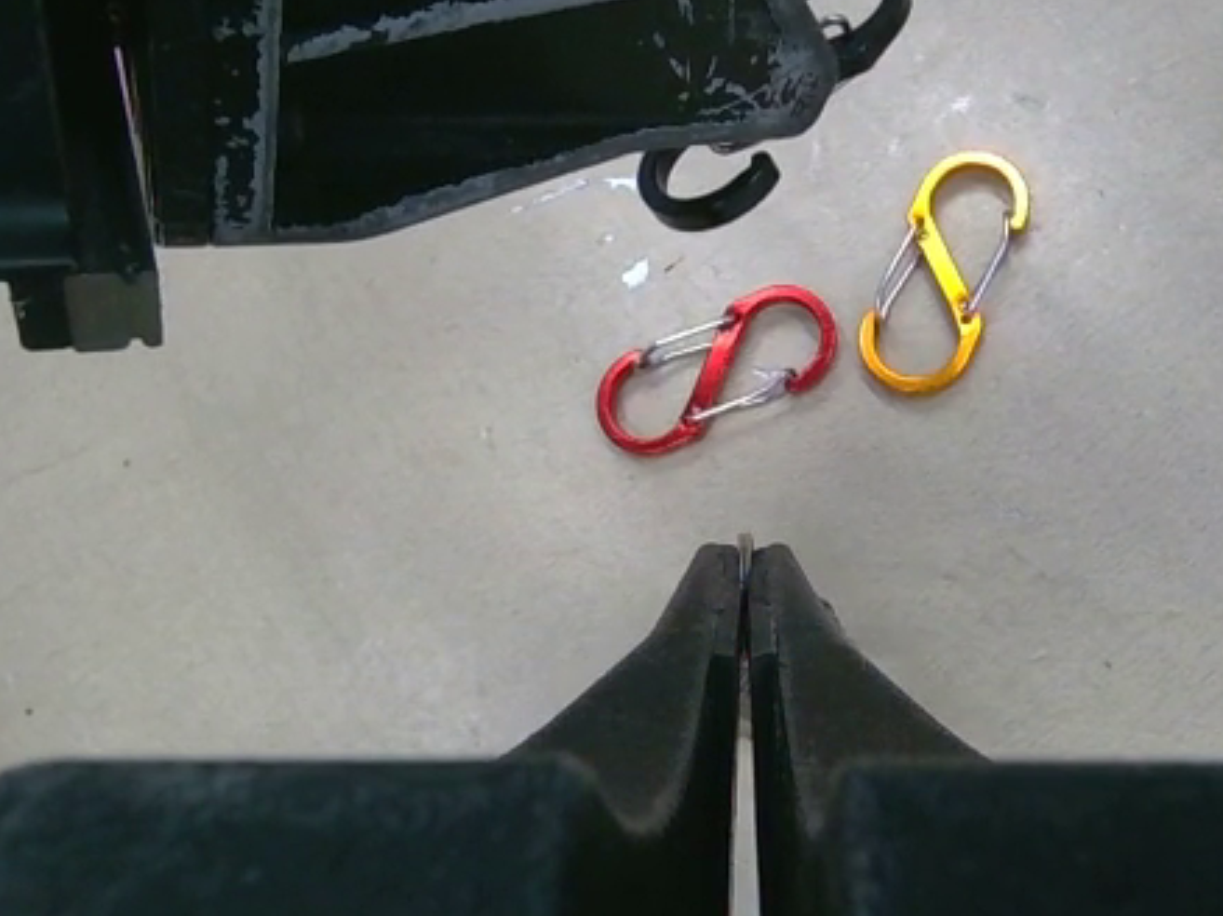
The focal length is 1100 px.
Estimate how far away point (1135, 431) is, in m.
0.203
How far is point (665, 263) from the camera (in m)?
0.232
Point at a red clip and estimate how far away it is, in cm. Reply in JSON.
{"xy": [724, 330], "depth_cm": 22.0}
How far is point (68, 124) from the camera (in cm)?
7.9
